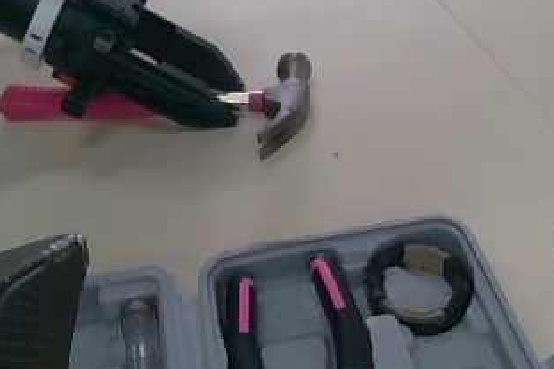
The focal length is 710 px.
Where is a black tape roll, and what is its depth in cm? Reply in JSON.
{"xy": [414, 257], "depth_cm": 30.9}
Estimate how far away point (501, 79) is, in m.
0.419
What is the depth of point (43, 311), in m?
0.081
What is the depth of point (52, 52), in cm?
35.5
